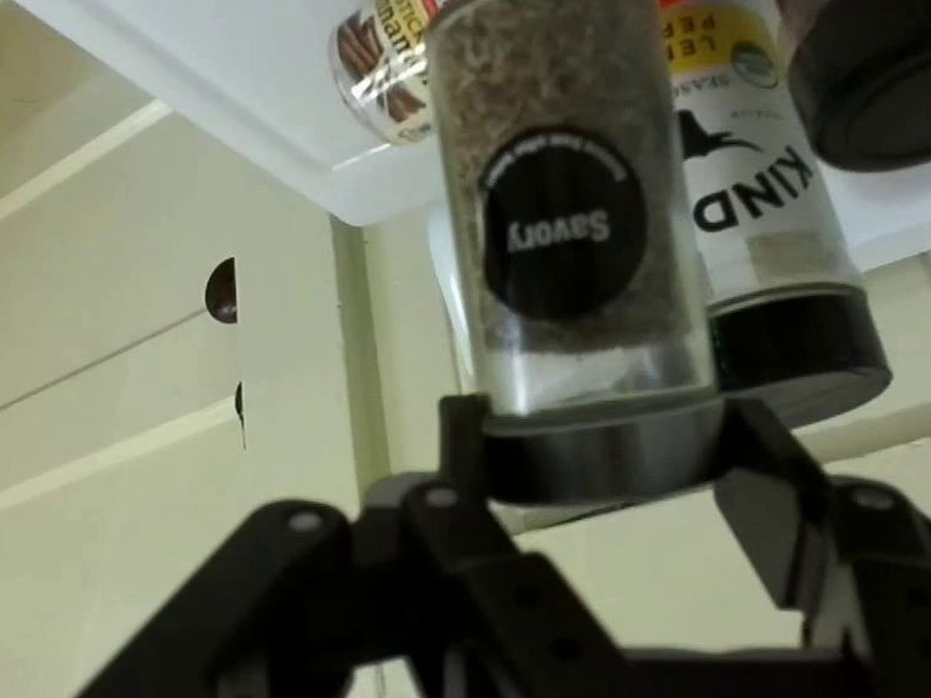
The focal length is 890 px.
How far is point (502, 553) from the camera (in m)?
0.108
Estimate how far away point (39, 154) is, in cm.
109.0
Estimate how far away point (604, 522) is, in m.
0.446
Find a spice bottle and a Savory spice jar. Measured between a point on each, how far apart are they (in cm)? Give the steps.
Spice bottle: at (929, 32), depth ≈ 16.3 cm
Savory spice jar: at (572, 232), depth ≈ 14.4 cm
Gap in the image plane ≈ 7.9 cm
Depth gap = 16.3 − 14.4 = 1.9 cm
Distance = √(gap in the image plane² + depth gap²) = √(7.9² + 1.9²) = 8.1 cm
